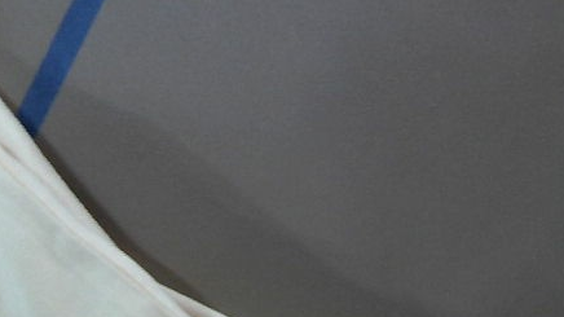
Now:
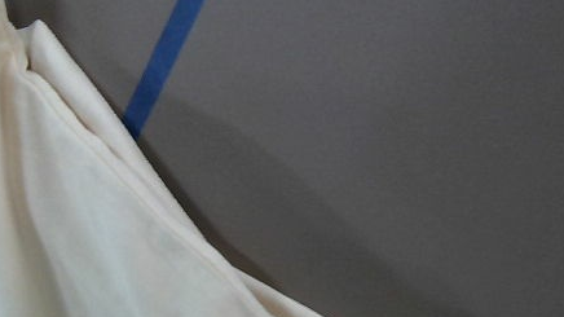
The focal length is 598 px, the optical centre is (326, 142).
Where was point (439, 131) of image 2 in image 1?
[377, 117]
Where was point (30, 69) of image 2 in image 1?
out of view
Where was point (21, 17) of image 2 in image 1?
out of view
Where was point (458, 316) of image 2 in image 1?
[402, 314]
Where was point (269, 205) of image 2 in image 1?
[192, 205]
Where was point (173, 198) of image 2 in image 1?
[80, 202]
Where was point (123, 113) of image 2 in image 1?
[18, 107]
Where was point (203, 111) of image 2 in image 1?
[114, 103]
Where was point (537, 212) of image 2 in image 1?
[481, 199]
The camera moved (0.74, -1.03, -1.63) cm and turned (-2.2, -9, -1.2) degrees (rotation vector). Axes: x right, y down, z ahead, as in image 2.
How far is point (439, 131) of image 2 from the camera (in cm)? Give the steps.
Match in image 1: (377, 117)
Lens distortion: small
Without the rotation = (377, 117) rotated by (2.2, 9, 1.2) degrees = (475, 95)
Parallax in x = 475 - 439 = 36 px
Pixels from centre = 475 - 326 = 149 px
Depth = (focal length * move right - pixels from centre * move ahead) / parallax = (598 * 0.74 - 149 * (-1.63)) / 36 = (442.52 - (-242.87)) / 36 = 685.39 / 36 = 19.0 cm
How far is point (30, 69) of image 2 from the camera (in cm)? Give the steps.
Match in image 1: out of view, so can't triangulate
Estimated depth ≈ 24.1 cm
